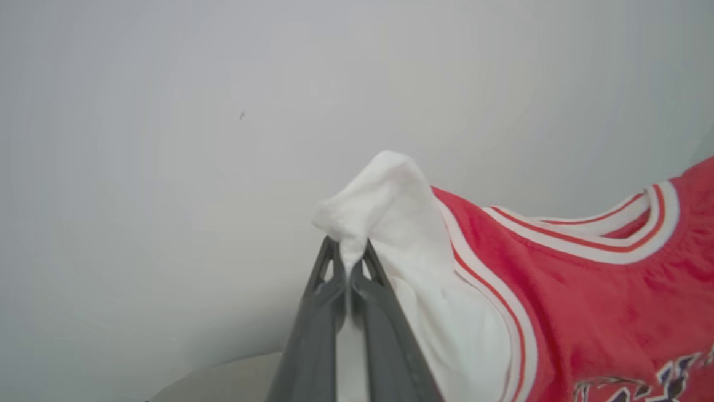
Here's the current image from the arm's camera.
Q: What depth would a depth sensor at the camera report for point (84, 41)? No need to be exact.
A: approx. 0.26 m
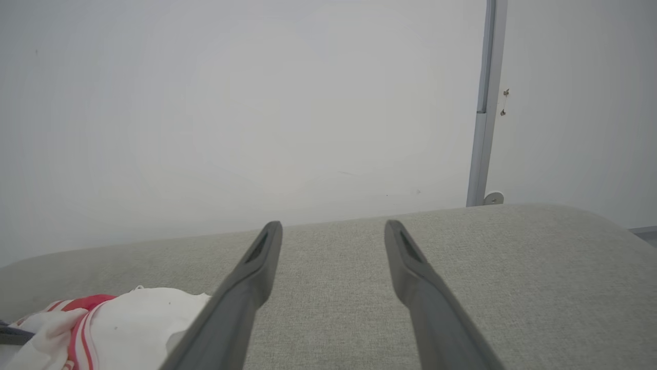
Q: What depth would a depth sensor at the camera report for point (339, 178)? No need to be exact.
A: approx. 0.51 m
